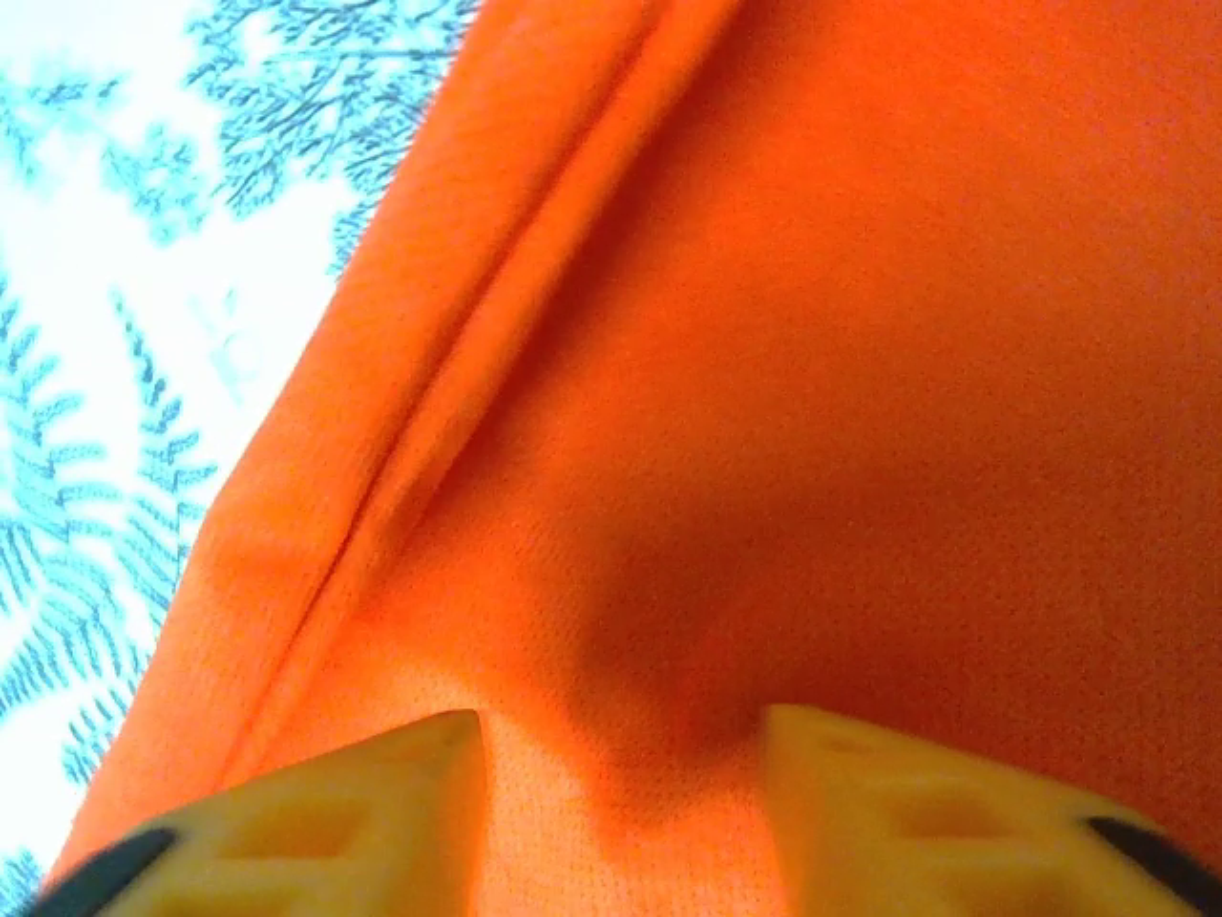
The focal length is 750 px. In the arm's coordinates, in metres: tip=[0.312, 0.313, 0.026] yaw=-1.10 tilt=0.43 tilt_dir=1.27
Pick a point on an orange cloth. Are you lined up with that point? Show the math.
Orange cloth: at (760, 358)
Going straight down, the gripper lands at: (641, 716)
Gap right in the picture ≈ 0.015 m
Gap up in the picture ≈ 0.047 m
Picture right, in the arm's axes = (cos(yaw), sin(yaw)) = (cos(-1.10), sin(-1.10)) = (0.454, -0.891)
Picture up, in the arm's axes = (-sin(yaw), cos(yaw)) = (0.891, 0.454)
Move = gap right × picture right + gap up × picture up = 0.015 × (0.454, -0.891) + 0.047 × (0.891, 0.454) = (0.049, 0.008) m
Goal = tip + move = (0.312, 0.313) + (0.049, 0.008) = (0.361, 0.321) m
Distance to move = √(0.049² + 0.008²) = 0.050 m
Lined up (within 0.02 m)? 0.050 ≥ 0.02, so no
